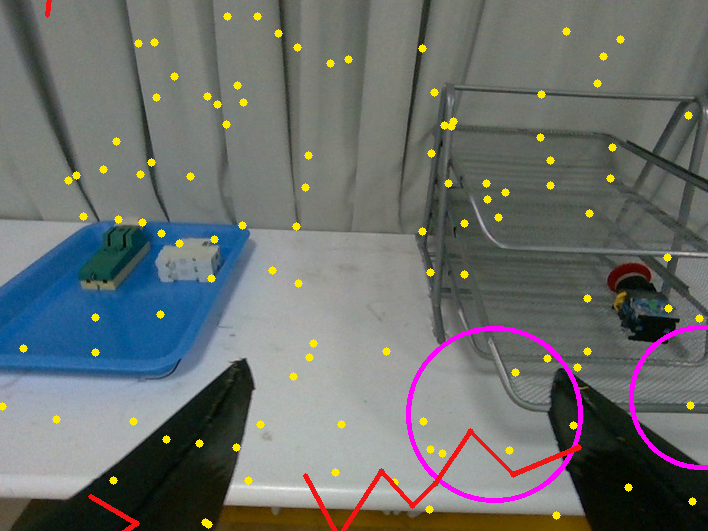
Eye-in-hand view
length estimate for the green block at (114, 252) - 5 inches
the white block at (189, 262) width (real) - 3 inches
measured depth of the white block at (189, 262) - 23 inches
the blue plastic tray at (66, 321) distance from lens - 21 inches
